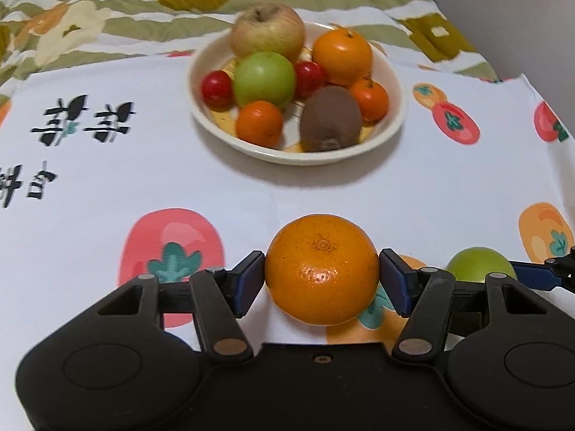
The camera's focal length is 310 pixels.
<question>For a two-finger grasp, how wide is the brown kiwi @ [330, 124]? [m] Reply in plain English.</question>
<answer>That'd be about 0.047 meters.</answer>
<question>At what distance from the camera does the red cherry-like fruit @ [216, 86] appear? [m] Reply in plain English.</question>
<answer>Around 0.241 meters.</answer>
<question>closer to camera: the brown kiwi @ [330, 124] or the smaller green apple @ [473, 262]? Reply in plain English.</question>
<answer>I'd say the smaller green apple.</answer>
